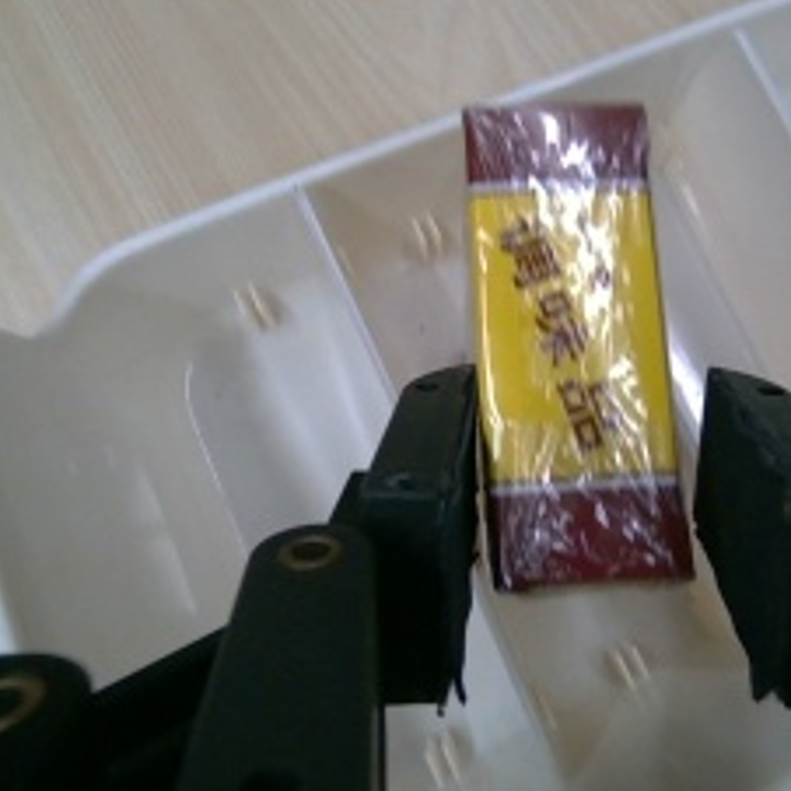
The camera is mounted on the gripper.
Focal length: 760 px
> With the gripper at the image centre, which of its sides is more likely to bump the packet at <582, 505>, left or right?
Right.
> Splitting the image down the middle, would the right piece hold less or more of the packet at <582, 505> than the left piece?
More.
